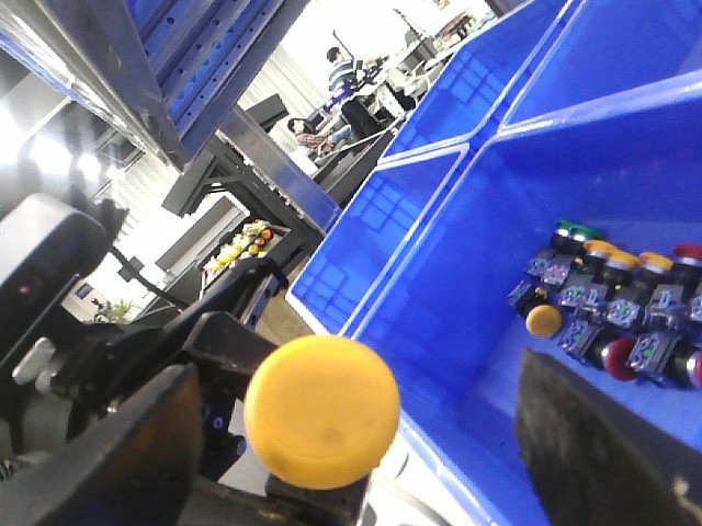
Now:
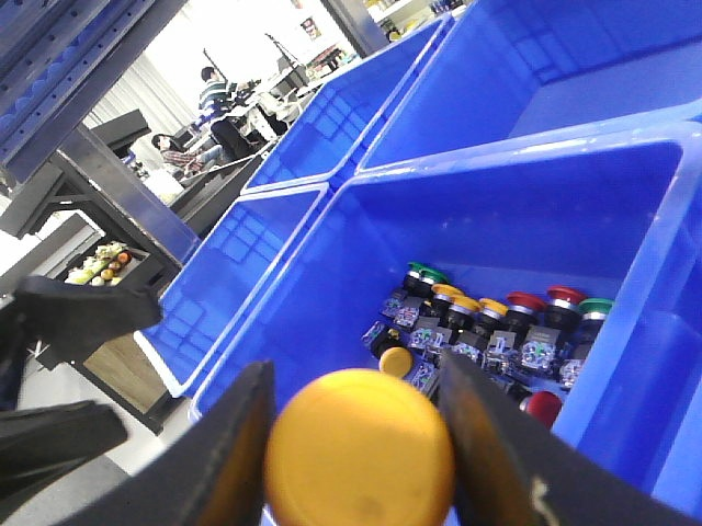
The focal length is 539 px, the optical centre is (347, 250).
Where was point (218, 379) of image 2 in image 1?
[368, 331]
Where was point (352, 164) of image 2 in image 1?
[494, 122]
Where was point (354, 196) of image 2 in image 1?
[498, 154]
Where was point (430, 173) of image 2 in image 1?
[584, 121]
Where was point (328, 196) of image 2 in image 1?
[469, 156]
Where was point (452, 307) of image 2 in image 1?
[607, 263]
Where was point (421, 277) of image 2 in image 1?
[571, 235]
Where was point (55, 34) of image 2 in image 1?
[219, 18]
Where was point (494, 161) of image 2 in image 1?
[660, 100]
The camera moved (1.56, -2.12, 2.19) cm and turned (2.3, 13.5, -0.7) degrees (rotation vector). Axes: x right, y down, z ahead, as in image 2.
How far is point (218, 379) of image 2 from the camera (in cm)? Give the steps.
Same point in image 1: (368, 331)
Lens distortion: small
With the camera's turn undone = (368, 331) rotated by (-2.3, -13.5, 0.7) degrees = (238, 355)
Disparity in y = 355 - 379 = -24 px
Pixels from centre = 355 - 250 = 105 px
Depth = (focal length * move down - pixels from centre * move ahead) / disparity = (539 * (-2.12) - 105 * 2.19) / (-24) = (-1142.68 - 229.95) / (-24) = -1372.63 / (-24) = 57.2 cm
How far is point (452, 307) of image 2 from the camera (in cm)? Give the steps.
Same point in image 1: (607, 263)
Lens distortion: small
With the camera's turn undone = (607, 263) rotated by (-2.3, -13.5, 0.7) degrees = (464, 285)
Disparity in y = 285 - 307 = -22 px
Pixels from centre = 285 - 250 = 35 px
Depth = (focal length * move down - pixels from centre * move ahead) / disparity = (539 * (-2.12) - 35 * 2.19) / (-22) = (-1142.68 - 76.65) / (-22) = -1219.33 / (-22) = 55.4 cm
